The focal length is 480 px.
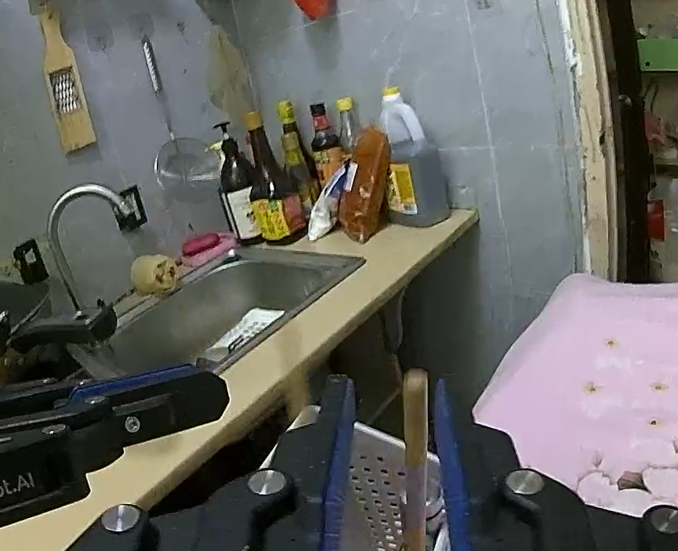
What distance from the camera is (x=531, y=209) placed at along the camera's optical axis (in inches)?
31.50

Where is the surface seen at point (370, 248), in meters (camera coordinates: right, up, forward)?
(0.053, 0.045, 0.818)

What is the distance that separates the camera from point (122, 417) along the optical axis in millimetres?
128

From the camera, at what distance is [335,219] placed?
0.93 m

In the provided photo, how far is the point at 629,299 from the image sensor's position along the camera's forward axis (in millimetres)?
471

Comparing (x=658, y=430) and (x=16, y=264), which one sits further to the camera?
(x=16, y=264)

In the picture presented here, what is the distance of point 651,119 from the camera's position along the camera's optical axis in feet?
4.63

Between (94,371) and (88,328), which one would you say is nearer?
(88,328)

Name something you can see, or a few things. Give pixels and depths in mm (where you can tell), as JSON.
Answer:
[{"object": "faucet", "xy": [55, 230], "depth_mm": 670}, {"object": "wooden chopstick", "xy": [416, 484]}]

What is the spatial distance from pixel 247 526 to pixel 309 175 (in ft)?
3.11

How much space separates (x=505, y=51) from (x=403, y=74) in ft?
0.68

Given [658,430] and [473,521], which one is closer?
[473,521]

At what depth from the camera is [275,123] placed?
3.490 feet

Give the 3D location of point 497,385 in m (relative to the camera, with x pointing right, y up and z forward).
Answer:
(0.150, -0.106, 0.436)

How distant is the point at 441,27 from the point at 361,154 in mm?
269

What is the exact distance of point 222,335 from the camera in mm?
899

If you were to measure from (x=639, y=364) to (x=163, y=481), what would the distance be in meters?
0.48

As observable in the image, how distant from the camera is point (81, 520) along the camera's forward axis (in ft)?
1.26
